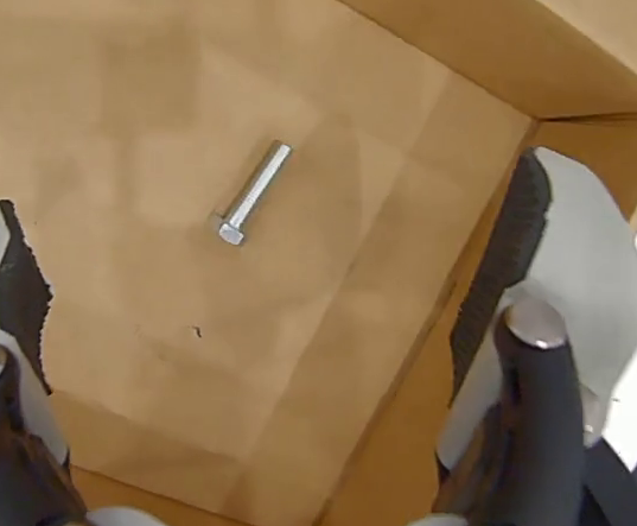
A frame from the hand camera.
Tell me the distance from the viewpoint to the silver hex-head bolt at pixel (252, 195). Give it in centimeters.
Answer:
20.4 cm
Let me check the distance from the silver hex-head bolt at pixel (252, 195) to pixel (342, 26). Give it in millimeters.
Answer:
71 mm
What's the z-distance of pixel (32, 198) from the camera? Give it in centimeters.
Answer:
19.5 cm
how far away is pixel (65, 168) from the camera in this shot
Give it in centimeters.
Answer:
19.4 cm
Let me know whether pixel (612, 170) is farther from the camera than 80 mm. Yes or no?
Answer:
Yes
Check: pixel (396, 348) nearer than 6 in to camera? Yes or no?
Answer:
No
